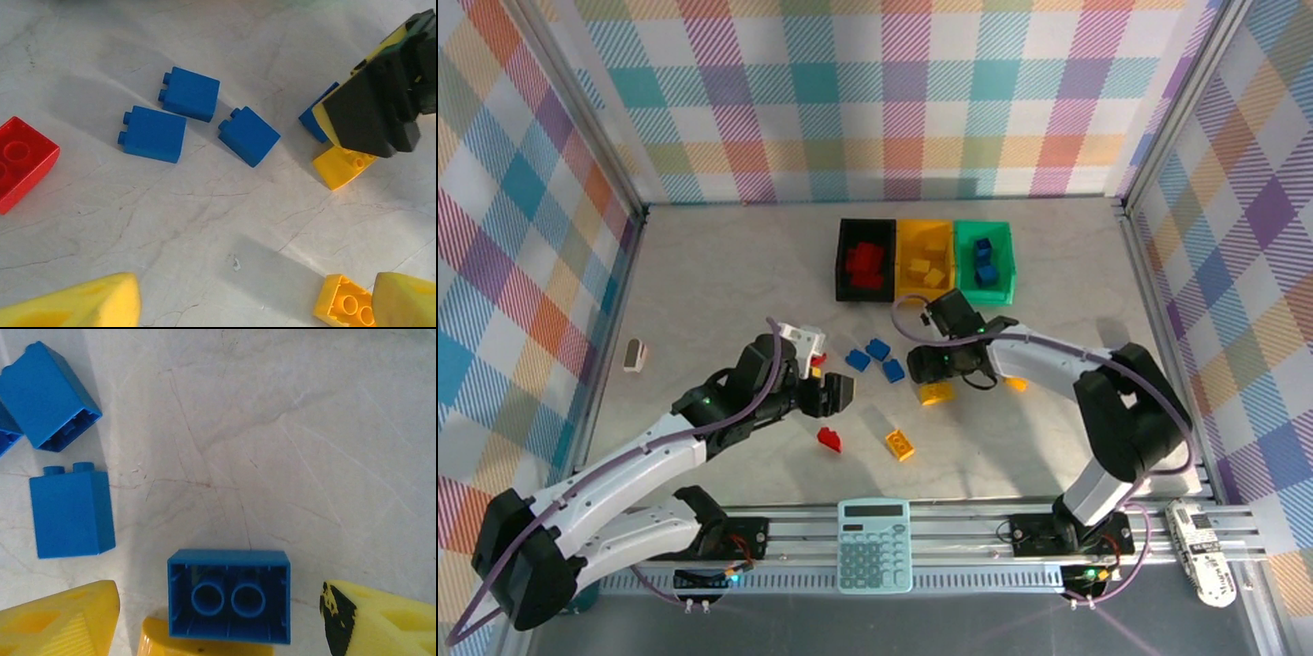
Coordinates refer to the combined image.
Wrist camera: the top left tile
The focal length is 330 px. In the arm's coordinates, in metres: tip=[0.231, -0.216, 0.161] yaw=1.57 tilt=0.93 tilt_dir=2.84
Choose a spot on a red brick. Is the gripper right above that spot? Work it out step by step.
Red brick: pixel (17, 163)
Spot straight below the gripper: (172, 303)
Gap right in the picture: about -0.099 m
Gap up in the picture: about 0.073 m
Picture right, in the arm's axes = (cos(yaw), sin(yaw)) = (cos(1.57), sin(1.57)) = (0.001, 1.000)
Picture up, in the arm's axes = (-sin(yaw), cos(yaw)) = (-1.000, 0.001)
Move = gap right * picture right + gap up * picture up = -0.099 * (0.001, 1.000) + 0.073 * (-1.000, 0.001) = (-0.073, -0.099) m
Target = tip + move = (0.231, -0.216) + (-0.073, -0.099) = (0.158, -0.315) m
Length of the move = sqrt((-0.073)^2 + (-0.099)^2) = 0.123 m
Lined up (within 0.02 m)? 0.123 >= 0.02, so no
